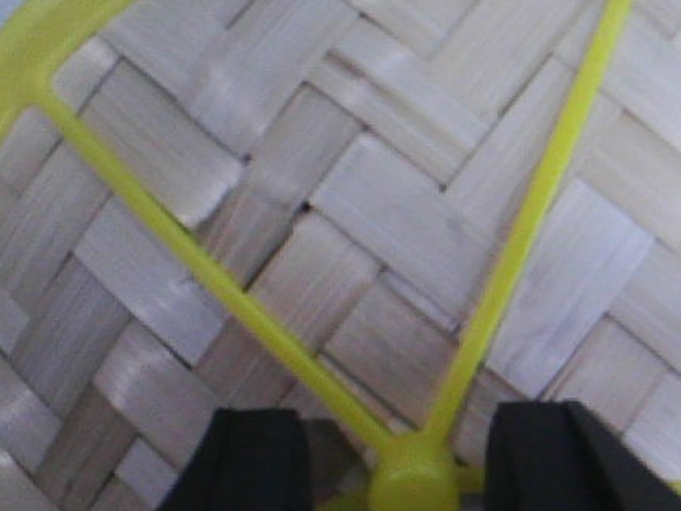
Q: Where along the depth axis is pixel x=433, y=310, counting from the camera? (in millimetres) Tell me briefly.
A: 128 millimeters or so.
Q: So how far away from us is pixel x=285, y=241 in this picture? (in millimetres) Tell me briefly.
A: 133 millimeters from the camera.
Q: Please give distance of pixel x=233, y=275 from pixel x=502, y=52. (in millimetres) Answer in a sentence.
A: They're about 60 millimeters apart.
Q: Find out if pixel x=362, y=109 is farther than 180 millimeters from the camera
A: no
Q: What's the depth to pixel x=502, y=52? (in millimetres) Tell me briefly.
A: Looks like 133 millimeters.
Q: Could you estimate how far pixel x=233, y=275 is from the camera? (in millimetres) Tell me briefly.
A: Somewhere near 134 millimeters.
